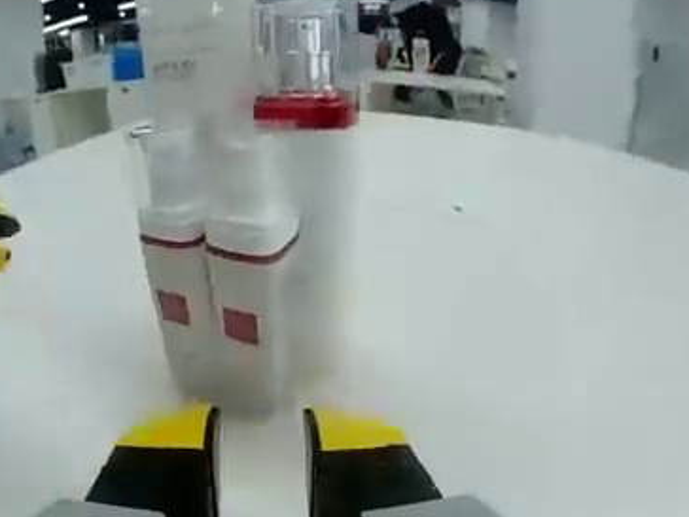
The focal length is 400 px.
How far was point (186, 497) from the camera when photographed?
0.069 metres

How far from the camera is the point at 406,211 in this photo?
0.435m

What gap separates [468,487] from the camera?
15.5 cm

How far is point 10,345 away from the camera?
193 mm

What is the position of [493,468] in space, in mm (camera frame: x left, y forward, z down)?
(-76, 164, 99)

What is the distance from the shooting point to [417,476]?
7.9 centimetres

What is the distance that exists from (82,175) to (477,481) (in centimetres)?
63.8

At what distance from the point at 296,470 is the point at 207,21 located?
0.632 ft

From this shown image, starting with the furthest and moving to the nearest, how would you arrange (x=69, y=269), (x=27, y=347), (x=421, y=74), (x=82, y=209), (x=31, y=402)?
(x=421, y=74), (x=82, y=209), (x=69, y=269), (x=27, y=347), (x=31, y=402)

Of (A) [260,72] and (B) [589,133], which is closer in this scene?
(A) [260,72]

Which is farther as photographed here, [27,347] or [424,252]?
[424,252]

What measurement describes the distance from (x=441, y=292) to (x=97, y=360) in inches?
9.50

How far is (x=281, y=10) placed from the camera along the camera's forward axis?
130 millimetres

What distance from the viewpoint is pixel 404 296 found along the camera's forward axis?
0.291 m

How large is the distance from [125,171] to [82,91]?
316.4 centimetres

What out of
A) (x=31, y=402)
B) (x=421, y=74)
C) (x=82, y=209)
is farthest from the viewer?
(x=421, y=74)

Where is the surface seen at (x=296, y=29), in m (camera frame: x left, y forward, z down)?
(0.015, 0.131, -0.085)

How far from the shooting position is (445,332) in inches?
10.08

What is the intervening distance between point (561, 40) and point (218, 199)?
2492 mm

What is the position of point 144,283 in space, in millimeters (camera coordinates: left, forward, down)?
(151, 279, 20)

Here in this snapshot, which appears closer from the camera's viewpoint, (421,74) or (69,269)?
(69,269)

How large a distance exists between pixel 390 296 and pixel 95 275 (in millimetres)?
235

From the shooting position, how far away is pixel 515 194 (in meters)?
0.517
